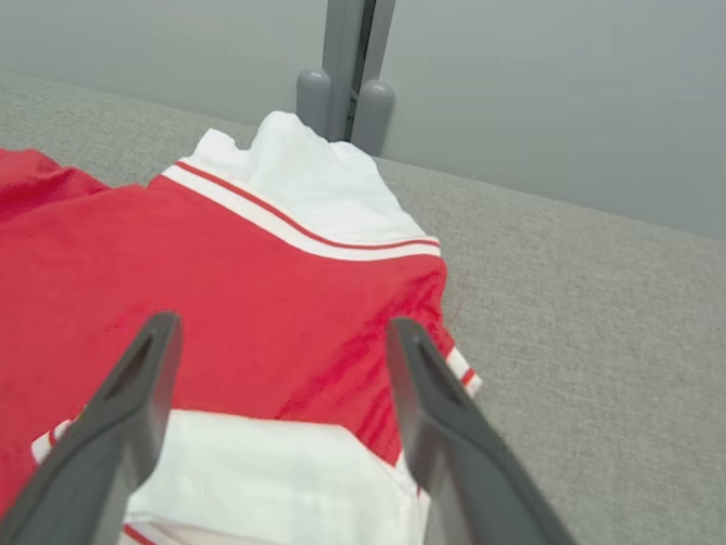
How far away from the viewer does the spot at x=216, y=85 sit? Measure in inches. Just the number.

23.9

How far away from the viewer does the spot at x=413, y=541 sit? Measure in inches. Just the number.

7.0

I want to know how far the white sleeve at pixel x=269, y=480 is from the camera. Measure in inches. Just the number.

7.0

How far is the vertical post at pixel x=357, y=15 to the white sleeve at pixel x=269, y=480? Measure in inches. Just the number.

18.7

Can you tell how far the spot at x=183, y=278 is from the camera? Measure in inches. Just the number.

9.6

